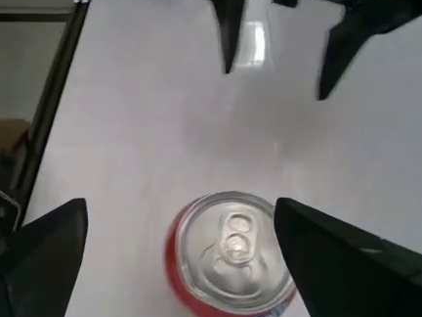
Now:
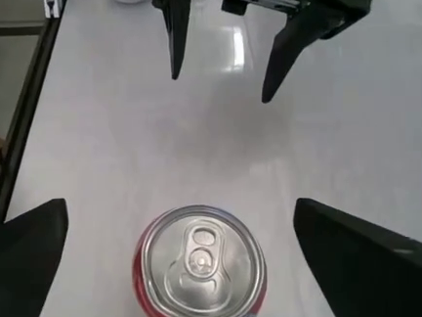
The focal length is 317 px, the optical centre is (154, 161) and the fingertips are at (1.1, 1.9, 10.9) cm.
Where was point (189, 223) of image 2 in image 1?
[225, 209]
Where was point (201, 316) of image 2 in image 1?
[236, 301]
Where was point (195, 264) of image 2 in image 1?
[231, 249]
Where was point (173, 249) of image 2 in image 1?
[208, 234]
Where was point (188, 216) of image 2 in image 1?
[223, 202]
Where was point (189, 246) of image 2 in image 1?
[225, 231]
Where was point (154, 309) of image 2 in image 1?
[188, 293]
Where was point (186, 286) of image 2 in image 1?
[221, 271]
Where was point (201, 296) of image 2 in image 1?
[236, 282]
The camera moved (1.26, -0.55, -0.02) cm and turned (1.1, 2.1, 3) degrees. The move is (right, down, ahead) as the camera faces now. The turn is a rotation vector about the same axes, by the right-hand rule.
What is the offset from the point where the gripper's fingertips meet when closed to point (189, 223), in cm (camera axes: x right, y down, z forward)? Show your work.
Match in image 1: (225, 209)
Lens distortion: small
Without the rotation = (225, 209) rotated by (-1.1, -2.1, -3) degrees = (216, 211)
Shift in x = 216 - 189 = 27 px
Pixels from centre = 216 - 154 = 62 px
Depth = (focal length · move right - pixels from centre · move ahead) / shift = (317 · 1.26 - 62 · (-0.02)) / 27 = (399.42 - (-1.24)) / 27 = 400.66 / 27 = 14.8 cm
Right of the camera = (x - centre x) · depth / focal length = (189 - 154) · 14.8 / 317 = 1.6 cm
Down from the camera = (y - centre y) · depth / focal length = (223 - 161) · 14.8 / 317 = 2.9 cm
Offset = (right, down, depth) - fingertips = (1.6, 2.9, 14.8) - (1.1, 1.9, 10.9) = (0.5, 1.0, 3.9) cm
Between the fingers? no
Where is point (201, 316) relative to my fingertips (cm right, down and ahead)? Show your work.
Match in image 1: (236, 301)
Lens distortion: small
Without the rotation = (236, 301) rotated by (-1.1, -2.1, -3) degrees = (232, 303)
Shift in x = 232 - 201 = 31 px
Pixels from centre = 232 - 154 = 78 px
Depth = (focal length · move right - pixels from centre · move ahead) / shift = (317 · 1.26 - 78 · (-0.02)) / 31 = (399.42 - (-1.56)) / 31 = 400.98 / 31 = 12.9 cm
Right of the camera = (x - centre x) · depth / focal length = (201 - 154) · 12.9 / 317 = 1.9 cm
Down from the camera = (y - centre y) · depth / focal length = (316 - 161) · 12.9 / 317 = 6.3 cm
Offset = (right, down, depth) - fingertips = (1.9, 6.3, 12.9) - (1.1, 1.9, 10.9) = (0.8, 4.4, 2.0) cm
Between the fingers? no
